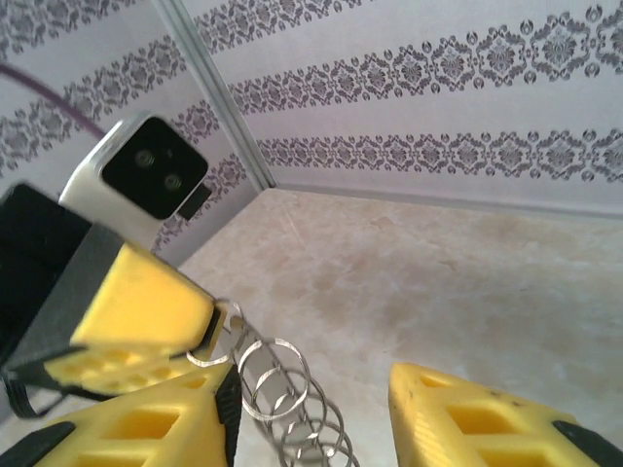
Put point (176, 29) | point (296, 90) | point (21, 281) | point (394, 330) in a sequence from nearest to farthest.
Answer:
point (21, 281), point (394, 330), point (296, 90), point (176, 29)

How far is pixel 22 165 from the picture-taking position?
61.9 centimetres

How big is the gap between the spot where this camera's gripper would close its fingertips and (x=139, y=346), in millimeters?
60

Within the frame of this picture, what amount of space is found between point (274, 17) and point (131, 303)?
62.6 centimetres

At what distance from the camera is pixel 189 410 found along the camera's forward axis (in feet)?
0.225

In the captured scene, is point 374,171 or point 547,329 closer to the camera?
point 547,329

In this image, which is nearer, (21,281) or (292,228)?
(21,281)

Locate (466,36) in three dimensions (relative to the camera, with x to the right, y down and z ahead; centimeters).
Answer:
(18.7, -24.3, 45.8)

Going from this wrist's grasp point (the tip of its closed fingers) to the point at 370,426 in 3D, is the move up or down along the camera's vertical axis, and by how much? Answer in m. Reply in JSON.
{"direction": "down", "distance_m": 0.155}

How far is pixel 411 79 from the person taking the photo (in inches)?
21.32

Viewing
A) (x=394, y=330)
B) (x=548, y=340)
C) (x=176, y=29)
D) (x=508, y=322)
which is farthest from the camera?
(x=176, y=29)

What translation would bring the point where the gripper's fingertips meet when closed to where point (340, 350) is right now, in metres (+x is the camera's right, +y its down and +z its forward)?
(0.034, 0.103, 0.376)

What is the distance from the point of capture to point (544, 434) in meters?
0.060

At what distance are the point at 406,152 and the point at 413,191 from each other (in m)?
0.078

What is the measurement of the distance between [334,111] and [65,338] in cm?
62.2

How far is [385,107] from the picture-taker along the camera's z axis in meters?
0.599

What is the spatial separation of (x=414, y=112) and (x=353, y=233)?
21.2 centimetres

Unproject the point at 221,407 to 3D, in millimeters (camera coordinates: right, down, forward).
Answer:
(-19, 35, 80)

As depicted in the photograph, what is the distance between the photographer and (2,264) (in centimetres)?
14.2

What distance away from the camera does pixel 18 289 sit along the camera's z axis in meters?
0.145

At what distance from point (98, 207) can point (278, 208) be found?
63.4 cm

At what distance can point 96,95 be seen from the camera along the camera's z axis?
0.676 m

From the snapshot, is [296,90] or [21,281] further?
[296,90]

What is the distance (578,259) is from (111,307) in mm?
488

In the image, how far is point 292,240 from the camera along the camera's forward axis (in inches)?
27.54

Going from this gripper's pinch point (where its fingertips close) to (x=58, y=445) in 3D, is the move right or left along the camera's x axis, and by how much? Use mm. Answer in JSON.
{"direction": "left", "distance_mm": 40}

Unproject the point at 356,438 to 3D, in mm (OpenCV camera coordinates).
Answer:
(45, 200, 380)
